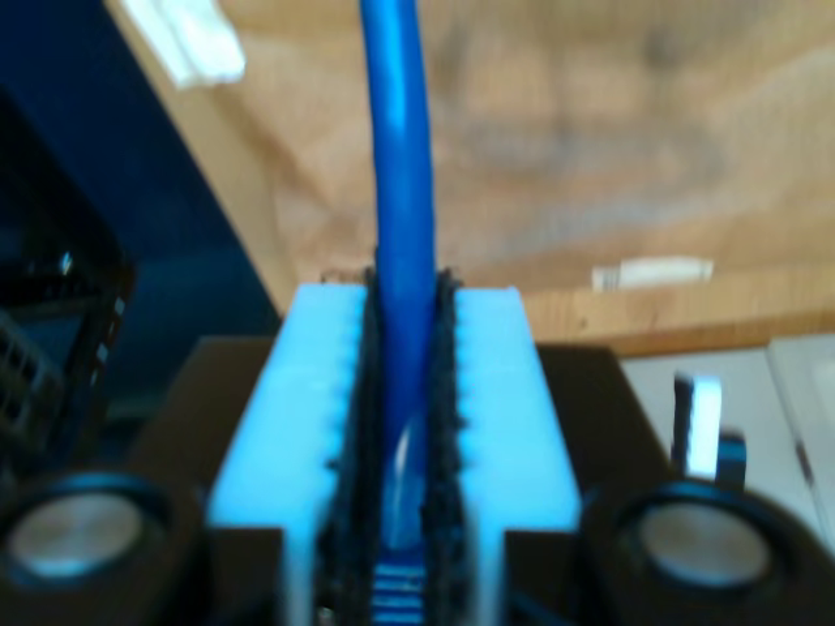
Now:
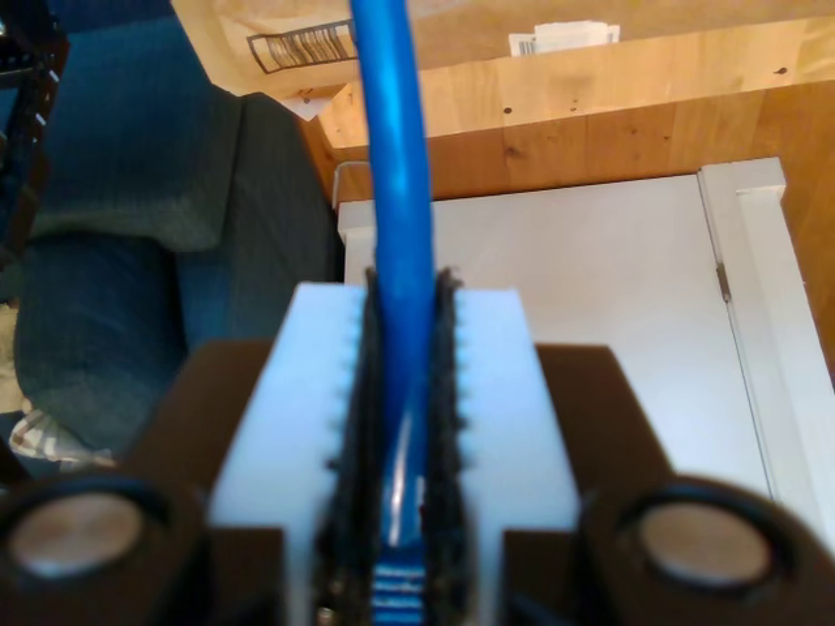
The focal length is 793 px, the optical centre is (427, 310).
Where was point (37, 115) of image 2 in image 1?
[100, 347]
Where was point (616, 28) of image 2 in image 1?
[709, 264]
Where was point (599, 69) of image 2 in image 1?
[682, 287]
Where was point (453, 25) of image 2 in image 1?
[533, 261]
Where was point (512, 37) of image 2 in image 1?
[595, 270]
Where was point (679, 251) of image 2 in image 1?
[752, 428]
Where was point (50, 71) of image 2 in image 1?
[116, 300]
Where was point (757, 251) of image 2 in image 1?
out of view
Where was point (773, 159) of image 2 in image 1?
out of view
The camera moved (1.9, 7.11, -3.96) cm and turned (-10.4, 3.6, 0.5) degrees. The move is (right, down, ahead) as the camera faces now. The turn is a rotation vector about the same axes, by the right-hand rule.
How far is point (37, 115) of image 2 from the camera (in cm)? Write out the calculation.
In image 1: (100, 347)
Lens distortion: small
Corrected for the turn = (100, 347) rotated by (10.4, -3.6, -0.5) degrees = (37, 205)
Shift in y = 205 − 115 = 90 px
Pixels from centre = 205 − 310 = -105 px
Depth = (focal length × move down − pixels from centre × move ahead) / shift = (793 × 7.11 − (-105) × (-3.96)) / 90 = (5638.23 − 415.8) / 90 = 5222.43 / 90 = 58.0 cm
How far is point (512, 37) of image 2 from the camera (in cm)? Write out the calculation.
In image 1: (595, 270)
Lens distortion: small
Corrected for the turn = (595, 270) rotated by (10.4, -3.6, -0.5) degrees = (546, 123)
Shift in y = 123 − 37 = 86 px
Pixels from centre = 123 − 310 = -187 px
Depth = (focal length × move down − pixels from centre × move ahead) / shift = (793 × 7.11 − (-187) × (-3.96)) / 86 = (5638.23 − 740.52) / 86 = 4897.71 / 86 = 57.0 cm
